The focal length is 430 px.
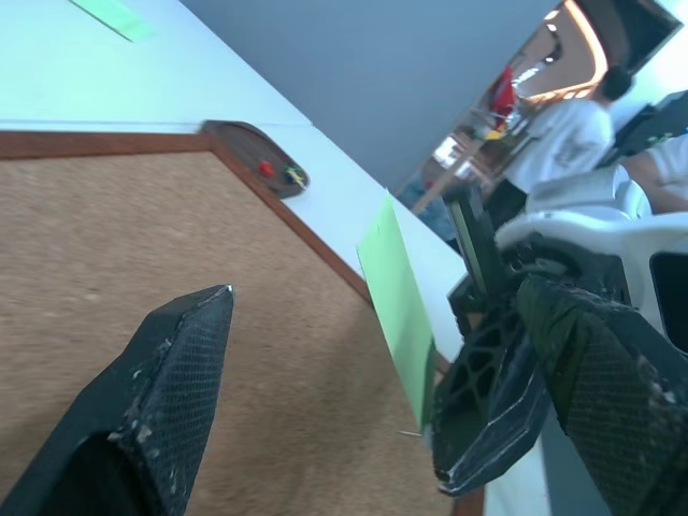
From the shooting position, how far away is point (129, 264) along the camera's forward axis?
0.19m

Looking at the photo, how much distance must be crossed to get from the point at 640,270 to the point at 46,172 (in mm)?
241

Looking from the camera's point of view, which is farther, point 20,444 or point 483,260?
point 483,260

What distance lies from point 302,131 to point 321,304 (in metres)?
0.41

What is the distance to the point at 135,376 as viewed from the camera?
62mm

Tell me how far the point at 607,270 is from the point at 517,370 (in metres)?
0.06

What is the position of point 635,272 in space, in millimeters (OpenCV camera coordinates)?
(91, 4, 131)

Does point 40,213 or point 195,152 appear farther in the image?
point 195,152

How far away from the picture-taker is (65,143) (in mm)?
213

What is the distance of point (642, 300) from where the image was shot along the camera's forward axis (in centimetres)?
12.9

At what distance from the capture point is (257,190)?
0.31m

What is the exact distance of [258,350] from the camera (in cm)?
19.8

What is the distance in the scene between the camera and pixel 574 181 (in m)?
0.20

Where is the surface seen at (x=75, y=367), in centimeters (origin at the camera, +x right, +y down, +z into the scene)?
(-8.9, 3.6, 14.0)

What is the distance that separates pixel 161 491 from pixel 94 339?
10.9 centimetres

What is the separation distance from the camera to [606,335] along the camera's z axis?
0.07m

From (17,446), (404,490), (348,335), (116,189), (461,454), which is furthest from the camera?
(348,335)

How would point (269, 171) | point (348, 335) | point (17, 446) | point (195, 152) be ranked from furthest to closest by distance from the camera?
1. point (269, 171)
2. point (195, 152)
3. point (348, 335)
4. point (17, 446)

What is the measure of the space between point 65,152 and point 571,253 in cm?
23.4

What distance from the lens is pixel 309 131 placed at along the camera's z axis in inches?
24.73

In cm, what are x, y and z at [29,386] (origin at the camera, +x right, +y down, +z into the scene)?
(-9.6, 3.9, 12.7)

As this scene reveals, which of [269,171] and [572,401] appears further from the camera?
[269,171]

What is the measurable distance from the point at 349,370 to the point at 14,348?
150 mm
